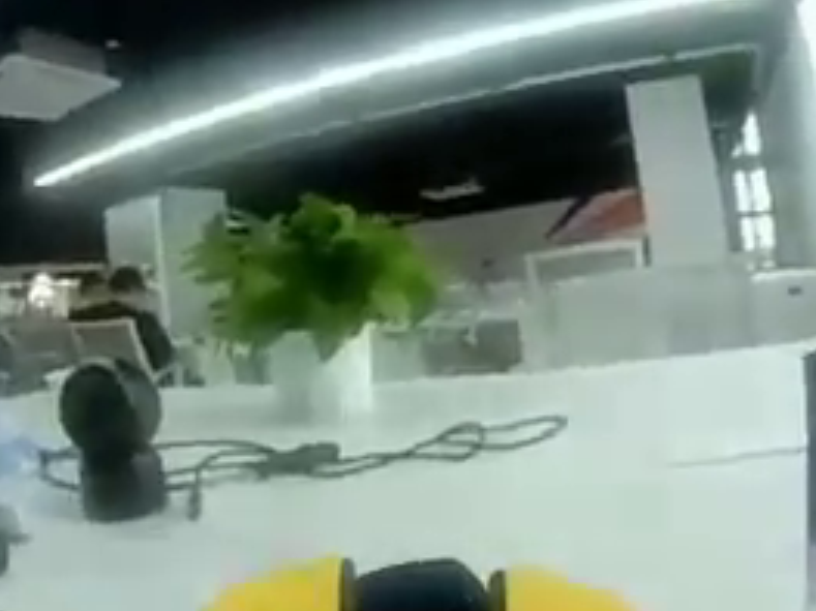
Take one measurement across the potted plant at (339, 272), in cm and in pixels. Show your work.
Physical size ≈ 25.3 cm
Endpoints: (254, 345), (396, 225)
Size in pixels = √((396 − 254)² + (345 − 225)²) = 186 px
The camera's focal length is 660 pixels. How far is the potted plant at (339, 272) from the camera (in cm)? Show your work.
Depth = focal length × physical size / size in pixels = 660 × 25.3 / 186 = 89.8 cm
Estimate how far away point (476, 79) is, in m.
4.478
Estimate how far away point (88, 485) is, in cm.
47.8
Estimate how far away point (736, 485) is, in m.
0.414
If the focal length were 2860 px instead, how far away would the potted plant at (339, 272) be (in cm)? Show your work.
Depth = focal length × physical size / size in pixels = 2860 × 25.3 / 186 = 389.0 cm
